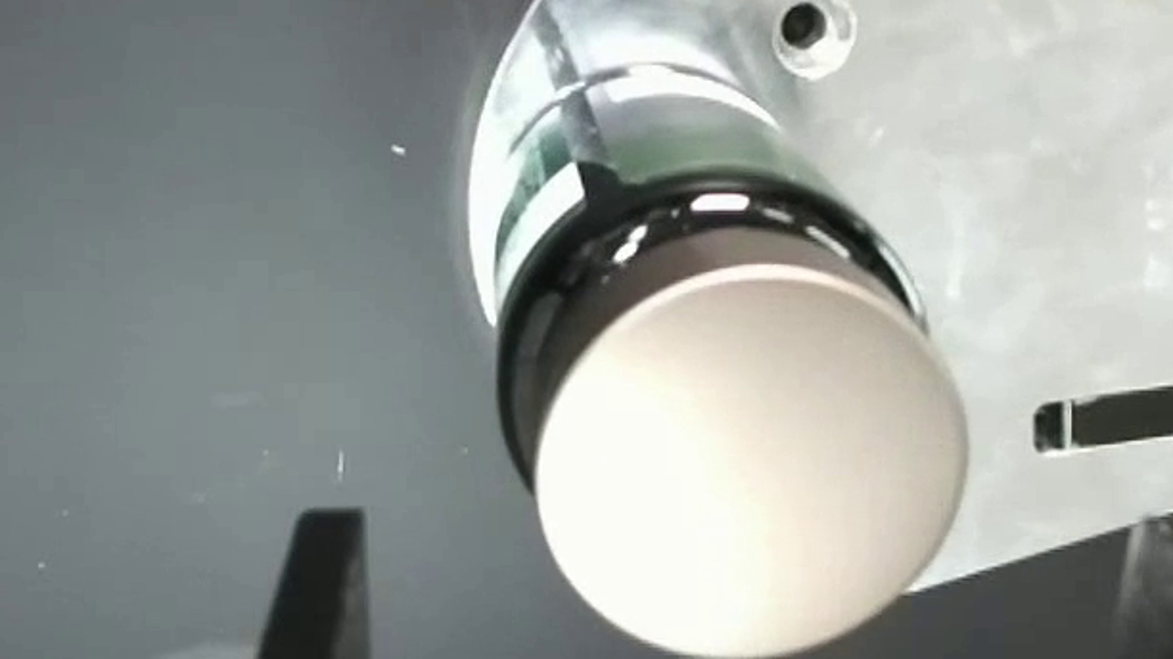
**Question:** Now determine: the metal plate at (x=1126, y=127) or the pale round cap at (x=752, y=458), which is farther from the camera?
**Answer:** The metal plate.

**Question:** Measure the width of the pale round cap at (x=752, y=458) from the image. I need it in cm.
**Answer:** 5.3cm.

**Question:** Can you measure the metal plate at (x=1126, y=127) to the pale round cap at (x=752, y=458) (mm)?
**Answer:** 151mm.

